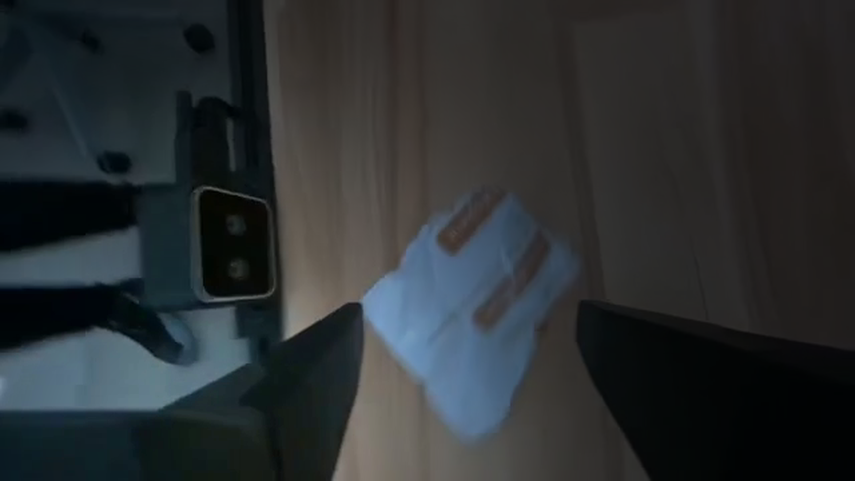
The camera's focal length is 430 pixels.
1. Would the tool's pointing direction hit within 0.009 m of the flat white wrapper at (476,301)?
No
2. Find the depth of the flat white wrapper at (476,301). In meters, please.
0.159 m
